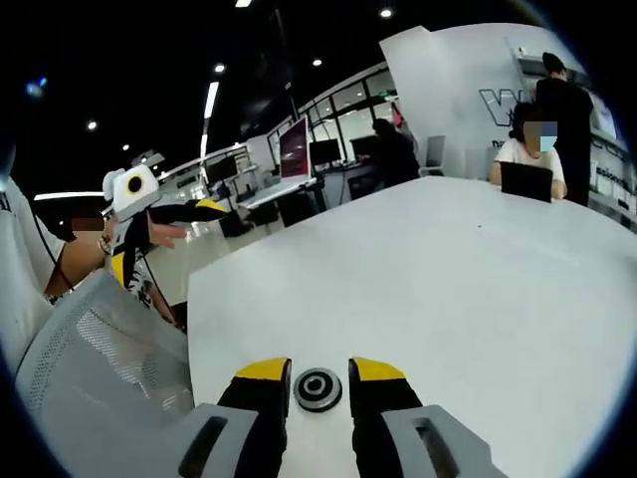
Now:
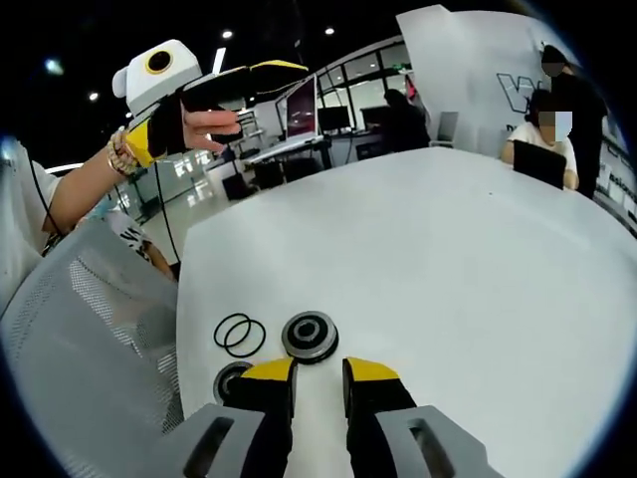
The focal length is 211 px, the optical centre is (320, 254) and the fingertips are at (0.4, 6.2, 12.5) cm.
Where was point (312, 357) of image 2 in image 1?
[319, 407]
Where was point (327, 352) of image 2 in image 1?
[333, 402]
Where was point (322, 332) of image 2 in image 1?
[328, 386]
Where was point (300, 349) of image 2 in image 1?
[309, 401]
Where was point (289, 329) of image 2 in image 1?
[299, 383]
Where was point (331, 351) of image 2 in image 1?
[337, 400]
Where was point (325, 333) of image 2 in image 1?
[331, 387]
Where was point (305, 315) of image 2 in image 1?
[312, 371]
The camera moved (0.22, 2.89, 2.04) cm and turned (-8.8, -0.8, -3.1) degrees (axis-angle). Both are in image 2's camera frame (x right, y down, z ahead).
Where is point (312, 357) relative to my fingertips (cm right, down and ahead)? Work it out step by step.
In image 1: (319, 407)
Lens distortion: too large to triangulate
Depth by eye ≈ 13.5 cm
Right of the camera ≈ -0.6 cm
Down from the camera ≈ 7.1 cm
From the fingertips = (right, down, depth) − fingertips = (-0.6, 7.1, 13.5) − (0.4, 6.2, 12.5) = (-1.0, 0.9, 1.0) cm
Between the fingers? maybe
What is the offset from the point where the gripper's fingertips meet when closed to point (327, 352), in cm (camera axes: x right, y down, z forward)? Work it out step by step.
In image 1: (333, 402)
Lens distortion: too large to triangulate
Depth by eye ≈ 13.9 cm
Right of the camera ≈ 0.5 cm
Down from the camera ≈ 7.0 cm
From the fingertips = (right, down, depth) − fingertips = (0.5, 7.0, 13.9) − (0.4, 6.2, 12.5) = (0.1, 0.8, 1.4) cm
Between the fingers? maybe
